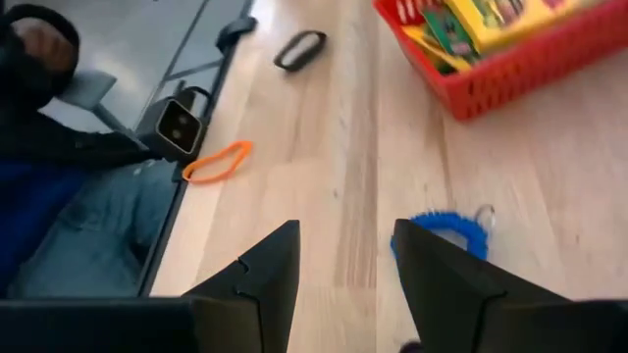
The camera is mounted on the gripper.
Prompt: Determine if the end effector, advanced 4 cm along its pointing direction, would still be short of the red basket at (587, 37). Answer yes or no.
Response: yes

Prompt: How far above or below the gripper's pointing line does the red basket at (587, 37) sit in the in-hand camera? No need to be exact.
Response: up 7 cm

Prompt: Right or left: which way to slide the gripper toward the red basket at (587, 37)?
Response: right

